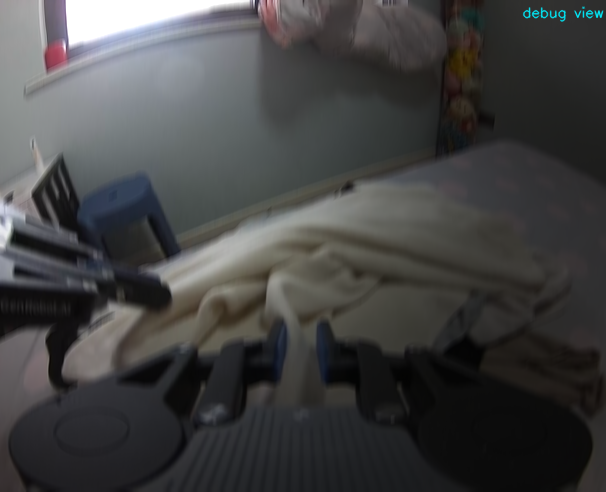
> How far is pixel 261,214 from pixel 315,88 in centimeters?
65.3
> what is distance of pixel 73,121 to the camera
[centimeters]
76.0
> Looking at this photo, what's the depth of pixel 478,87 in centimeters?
142.4
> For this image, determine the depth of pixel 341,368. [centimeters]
8.8
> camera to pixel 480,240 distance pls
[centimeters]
30.6
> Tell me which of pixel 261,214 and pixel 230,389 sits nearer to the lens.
pixel 230,389
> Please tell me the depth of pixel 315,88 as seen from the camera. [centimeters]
120.7
